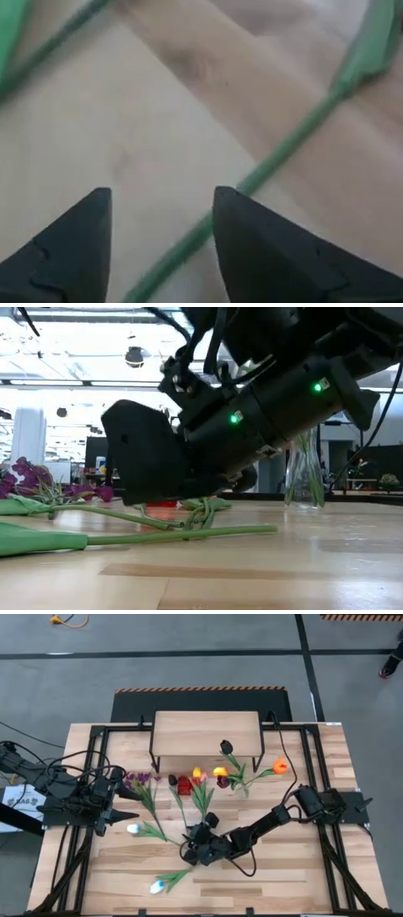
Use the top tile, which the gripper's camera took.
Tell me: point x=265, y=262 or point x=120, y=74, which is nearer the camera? Point x=265, y=262.
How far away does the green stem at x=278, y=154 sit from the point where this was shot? 14.7 cm.
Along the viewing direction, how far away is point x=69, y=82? 15.6 cm.
